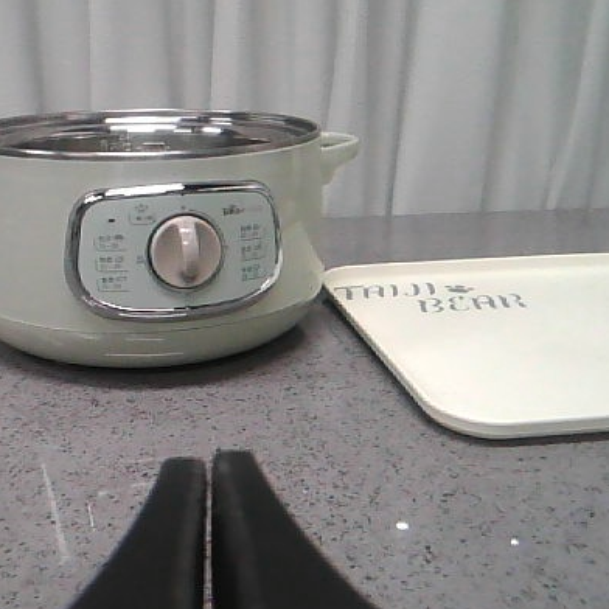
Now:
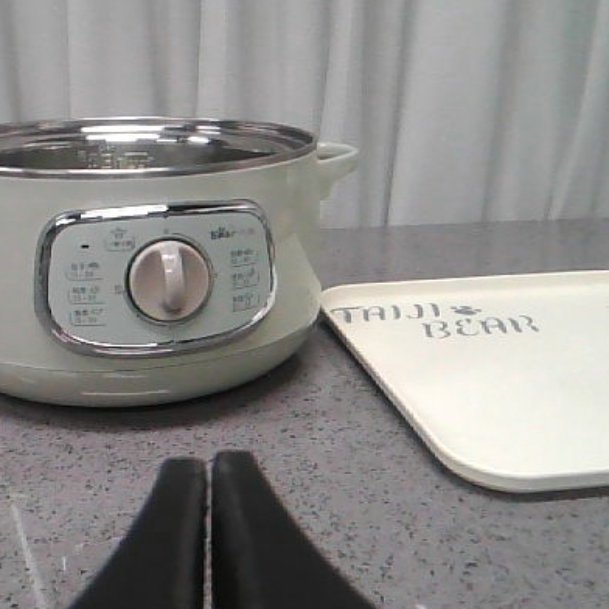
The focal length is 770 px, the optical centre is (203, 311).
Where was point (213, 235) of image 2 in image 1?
[225, 211]
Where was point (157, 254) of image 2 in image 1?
[175, 227]
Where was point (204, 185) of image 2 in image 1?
[216, 167]
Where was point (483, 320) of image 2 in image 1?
[475, 298]
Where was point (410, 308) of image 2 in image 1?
[408, 287]
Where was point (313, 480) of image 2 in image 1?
[312, 429]
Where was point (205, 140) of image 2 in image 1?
[218, 130]
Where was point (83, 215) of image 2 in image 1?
[108, 192]
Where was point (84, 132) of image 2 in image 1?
[107, 123]
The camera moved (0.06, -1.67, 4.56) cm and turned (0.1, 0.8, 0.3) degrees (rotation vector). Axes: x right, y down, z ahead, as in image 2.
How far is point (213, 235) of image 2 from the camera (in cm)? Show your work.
Match in image 1: (225, 211)
Lens distortion: small
With the camera's turn undone = (225, 211) rotated by (-0.1, -0.8, -0.3) degrees = (214, 212)
Parallax in y = 212 - 235 = -23 px
Pixels from centre = 212 - 311 = -99 px
Depth = (focal length × move down - pixels from centre × move ahead) / parallax = (770 × (-1.67) - (-99) × 4.56) / (-23) = (-1285.9 - (-451.44)) / (-23) = -834.46 / (-23) = 36.3 cm
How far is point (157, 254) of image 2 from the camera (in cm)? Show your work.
Match in image 1: (175, 227)
Lens distortion: small
With the camera's turn undone = (175, 227) rotated by (-0.1, -0.8, -0.3) degrees = (164, 228)
Parallax in y = 228 - 254 = -26 px
Pixels from centre = 228 - 311 = -83 px
Depth = (focal length × move down - pixels from centre × move ahead) / parallax = (770 × (-1.67) - (-83) × 4.56) / (-26) = (-1285.9 - (-378.48)) / (-26) = -907.42 / (-26) = 34.9 cm
